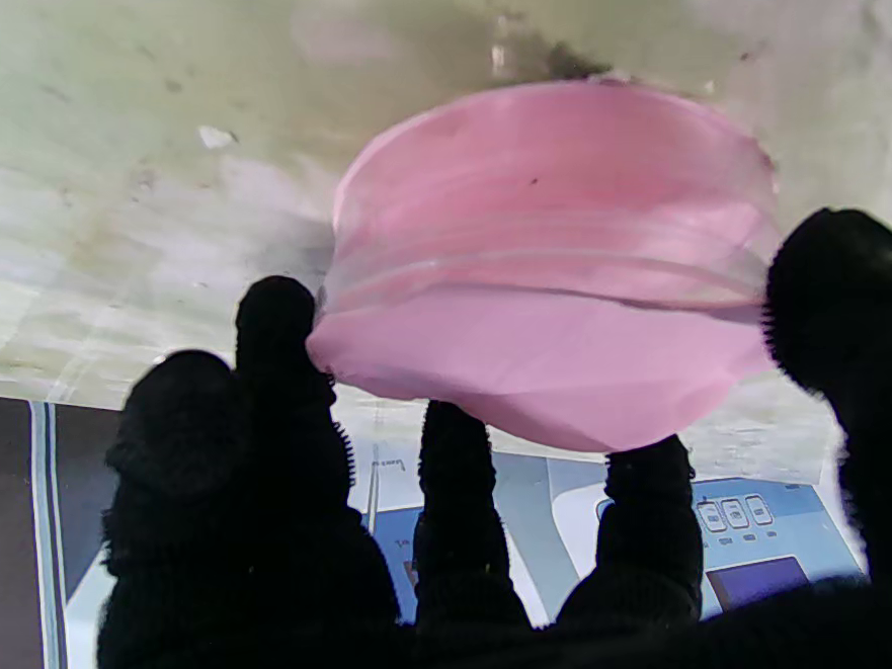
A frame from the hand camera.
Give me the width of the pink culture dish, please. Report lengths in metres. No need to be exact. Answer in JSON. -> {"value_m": 0.07}
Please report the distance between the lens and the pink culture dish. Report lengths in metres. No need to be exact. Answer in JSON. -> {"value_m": 0.08}
